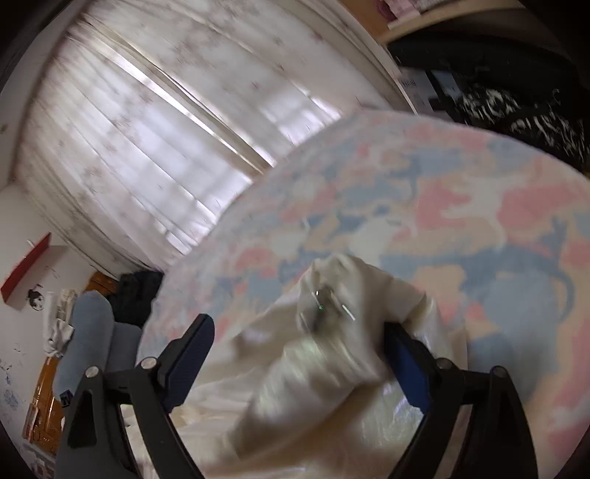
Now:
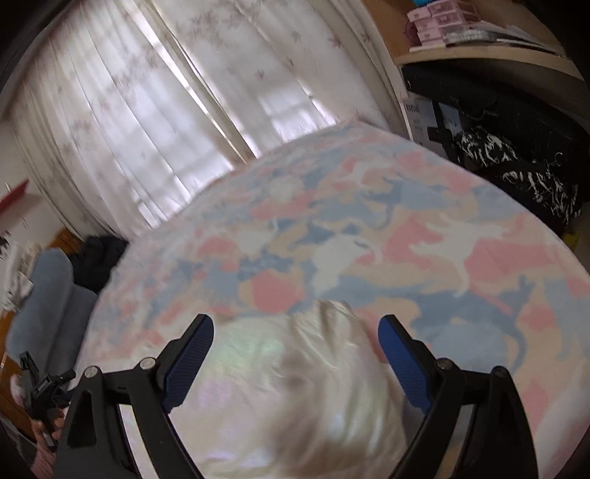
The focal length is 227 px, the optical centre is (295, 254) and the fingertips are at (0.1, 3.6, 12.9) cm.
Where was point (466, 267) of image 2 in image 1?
[499, 220]
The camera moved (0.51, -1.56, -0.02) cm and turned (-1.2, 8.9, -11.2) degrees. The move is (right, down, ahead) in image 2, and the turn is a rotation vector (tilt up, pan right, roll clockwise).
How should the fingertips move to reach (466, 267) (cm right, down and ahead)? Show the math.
In image 1: (499, 220)
Lens distortion: too large to triangulate
Depth ≈ 22.3 cm
Right of the camera ≈ 21.2 cm
Down from the camera ≈ 1.7 cm
From the fingertips = (right, down, depth) - fingertips = (21.2, 1.7, 22.3) - (0.1, 3.6, 12.9) = (21.1, -1.9, 9.4) cm
If I closed now, would that point be between the fingertips? no
